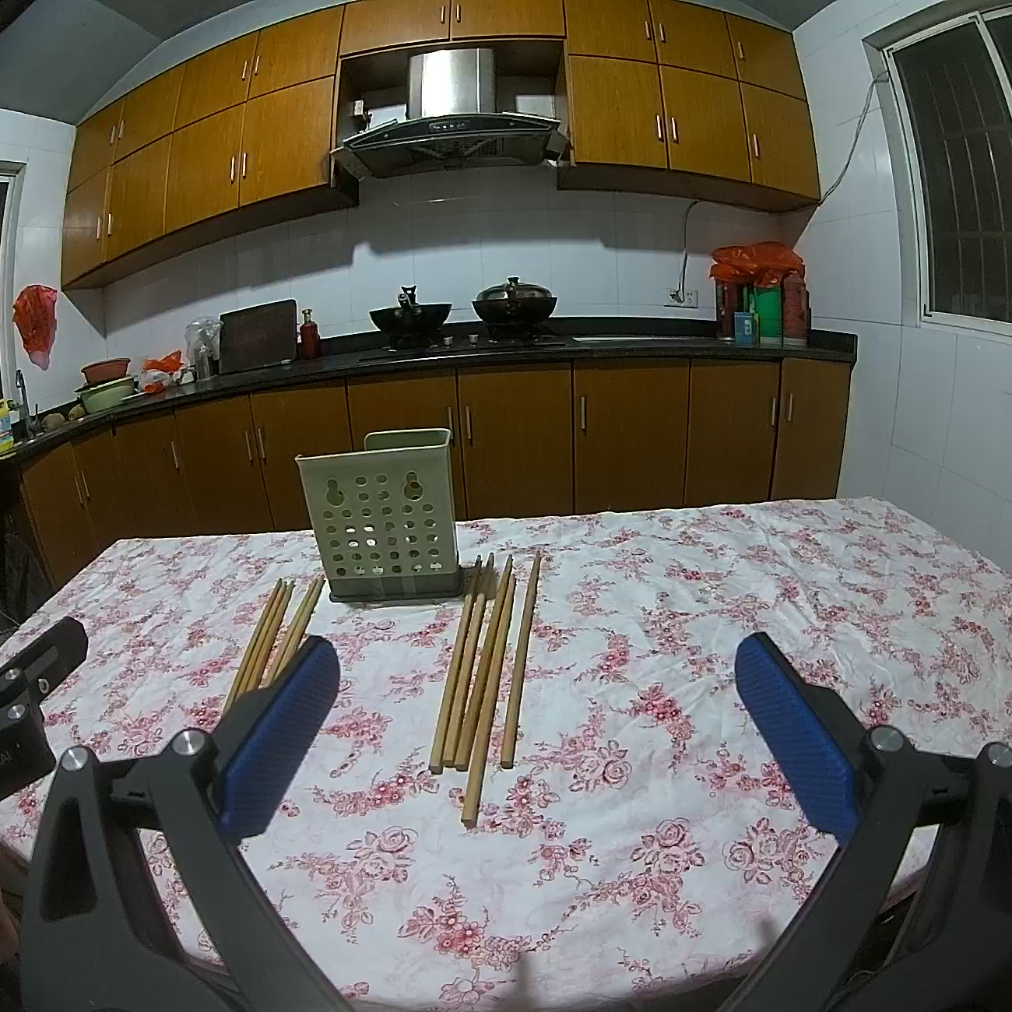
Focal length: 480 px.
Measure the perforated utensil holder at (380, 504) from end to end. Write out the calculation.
Real size ≈ 15.8 cm
Opposite edges: (372, 433), (383, 600)
Apparent size = sqrt((383 - 372)^2 + (600 - 433)^2) = 167 px
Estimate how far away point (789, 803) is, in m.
0.21
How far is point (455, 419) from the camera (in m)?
1.56
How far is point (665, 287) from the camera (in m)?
1.98
